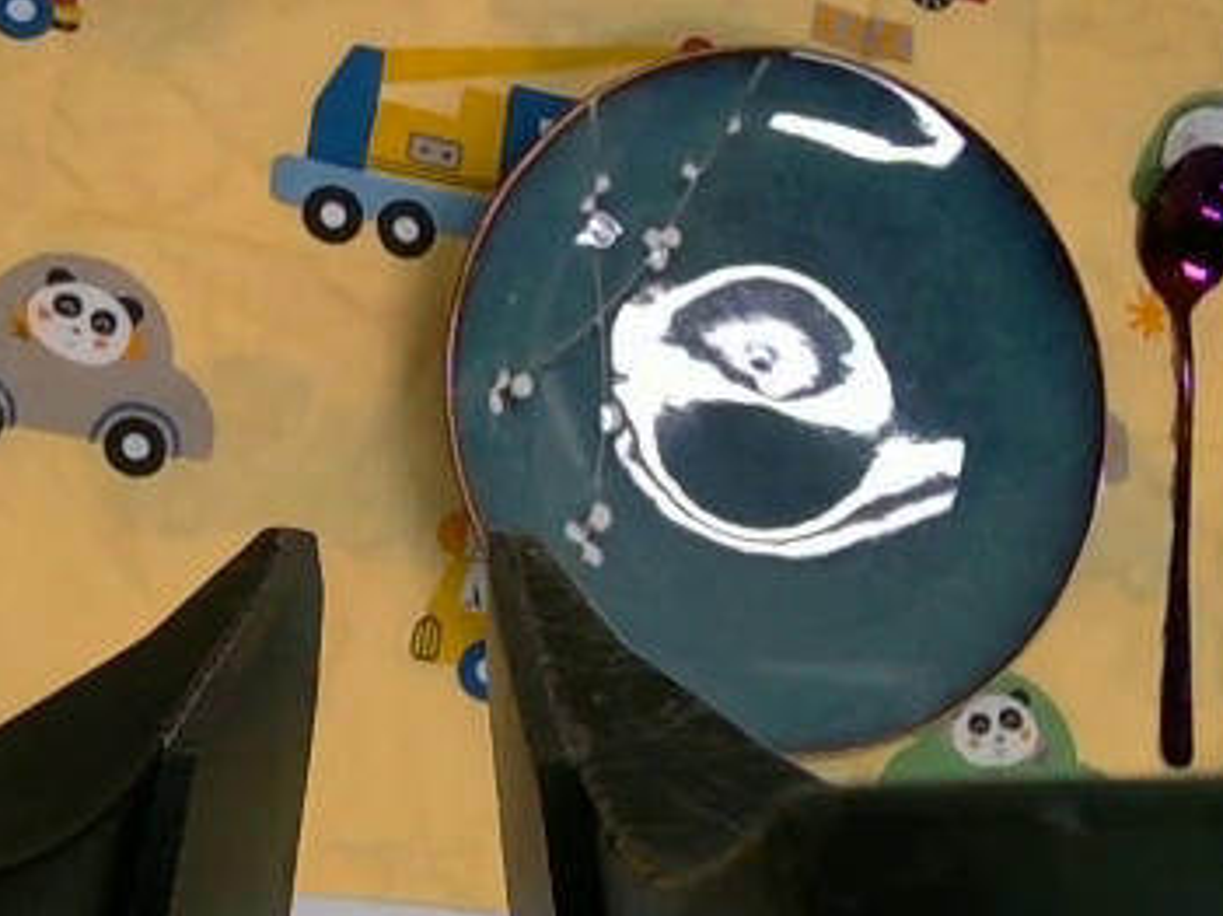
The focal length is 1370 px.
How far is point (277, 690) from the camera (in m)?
0.129
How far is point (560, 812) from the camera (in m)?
0.078
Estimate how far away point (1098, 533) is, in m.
0.452
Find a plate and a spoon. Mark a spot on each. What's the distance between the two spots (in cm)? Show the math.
Plate: pixel (773, 372), depth: about 42.8 cm
Spoon: pixel (1193, 222), depth: about 45.1 cm
Difference in the image plane: about 15.4 cm
Depth difference = 45.1 - 42.8 = 2.3 cm
Straight-line distance = sqrt(difference in the image plane^2 + depth difference^2) = sqrt(15.4^2 + 2.3^2) = 15.6 cm
